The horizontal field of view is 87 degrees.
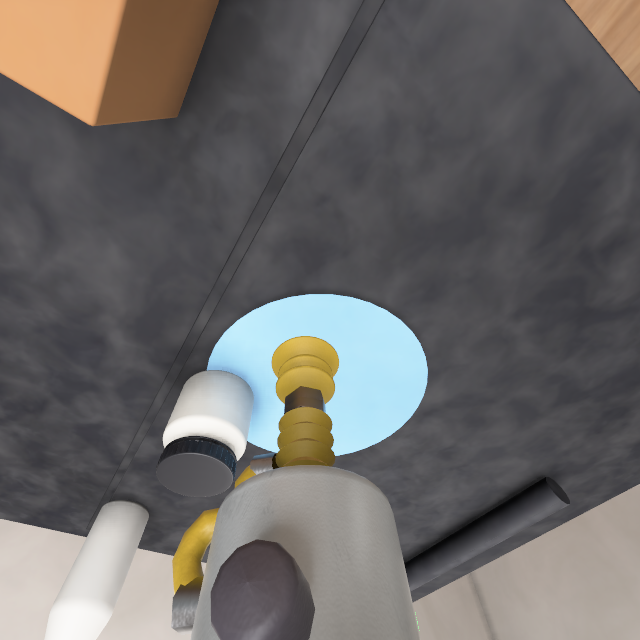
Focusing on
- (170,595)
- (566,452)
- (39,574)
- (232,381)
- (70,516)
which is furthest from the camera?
(170,595)

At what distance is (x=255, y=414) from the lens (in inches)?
13.88

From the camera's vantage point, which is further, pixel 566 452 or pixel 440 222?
pixel 566 452

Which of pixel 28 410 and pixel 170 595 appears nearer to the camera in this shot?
pixel 28 410

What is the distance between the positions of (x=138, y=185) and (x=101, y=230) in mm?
47

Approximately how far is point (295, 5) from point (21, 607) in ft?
5.57

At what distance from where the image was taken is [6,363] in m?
0.31

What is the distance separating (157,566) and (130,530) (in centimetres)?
125.3

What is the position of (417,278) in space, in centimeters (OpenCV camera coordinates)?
(8.1, -3.4, 27.6)

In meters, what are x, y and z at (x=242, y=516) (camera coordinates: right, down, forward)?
(-0.014, 0.036, 0.062)

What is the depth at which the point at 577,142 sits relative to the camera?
0.23 metres

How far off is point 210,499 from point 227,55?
0.47 m

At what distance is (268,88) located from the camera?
0.665 feet

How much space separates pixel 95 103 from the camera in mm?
122

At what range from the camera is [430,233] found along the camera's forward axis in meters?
0.26

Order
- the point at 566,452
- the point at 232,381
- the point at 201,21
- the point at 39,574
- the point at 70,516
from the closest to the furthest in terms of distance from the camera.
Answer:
the point at 201,21
the point at 232,381
the point at 566,452
the point at 70,516
the point at 39,574

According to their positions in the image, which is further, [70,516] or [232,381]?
[70,516]

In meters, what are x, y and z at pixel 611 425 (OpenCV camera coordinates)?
(0.339, 0.123, 0.389)

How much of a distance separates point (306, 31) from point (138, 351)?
275 mm

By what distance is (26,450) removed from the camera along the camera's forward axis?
374mm

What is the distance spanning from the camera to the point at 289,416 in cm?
9.6

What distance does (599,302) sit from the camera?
11.65 inches

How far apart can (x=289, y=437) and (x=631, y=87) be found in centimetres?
29.5
